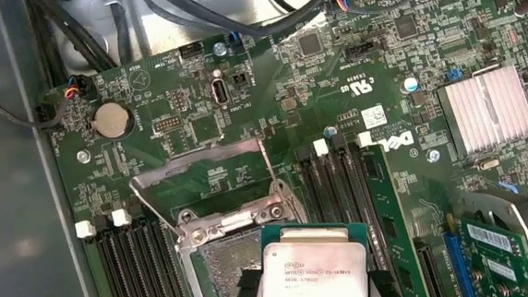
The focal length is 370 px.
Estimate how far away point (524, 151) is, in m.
0.219
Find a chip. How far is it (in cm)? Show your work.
Location: (404, 24)
Endpoints: (402, 16), (409, 37)
Span in pixels = sqrt((409 - 402)^2 + (37 - 16)^2) = 22 px
Physical span: about 1.3 cm
Depth = focal length * physical span / span in pixels = 370 * 1.3 / 22 = 21.9 cm
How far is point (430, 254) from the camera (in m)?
0.207
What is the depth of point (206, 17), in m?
0.174
